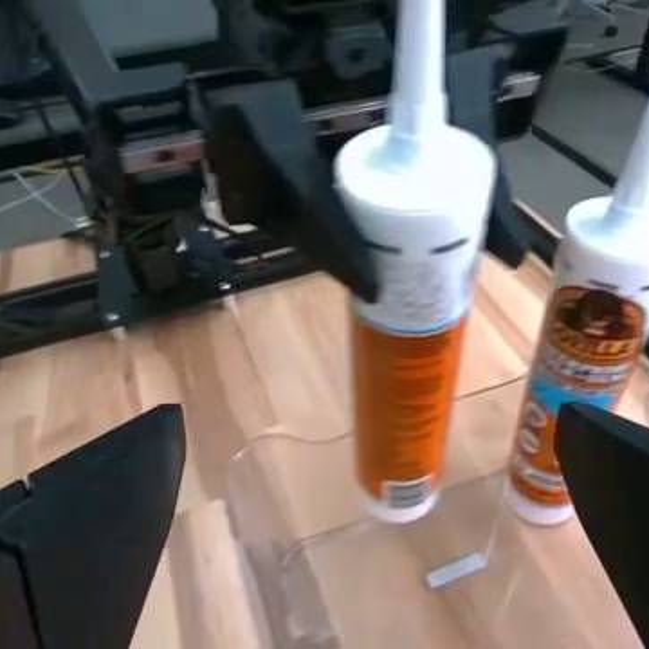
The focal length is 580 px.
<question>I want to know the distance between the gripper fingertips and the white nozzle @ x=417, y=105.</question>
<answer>9.8 cm</answer>
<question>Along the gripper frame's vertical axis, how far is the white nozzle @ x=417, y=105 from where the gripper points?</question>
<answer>5.6 cm up</answer>
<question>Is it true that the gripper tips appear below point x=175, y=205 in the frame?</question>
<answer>yes</answer>
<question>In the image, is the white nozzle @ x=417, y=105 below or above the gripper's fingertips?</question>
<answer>above</answer>
